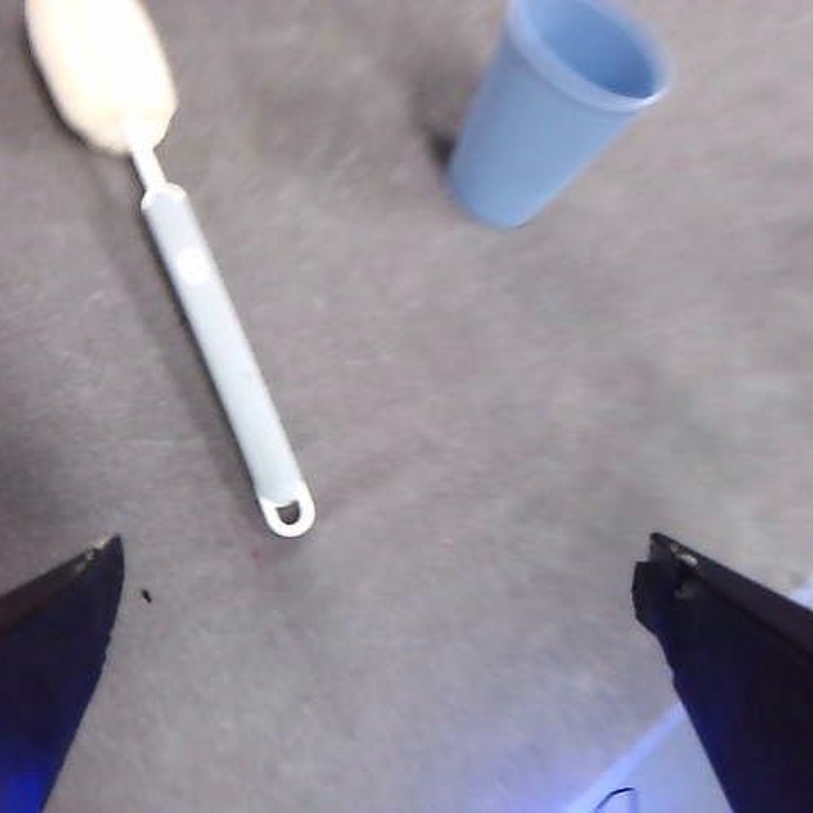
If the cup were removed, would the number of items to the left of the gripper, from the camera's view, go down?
No.
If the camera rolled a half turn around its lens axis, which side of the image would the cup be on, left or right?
Left.
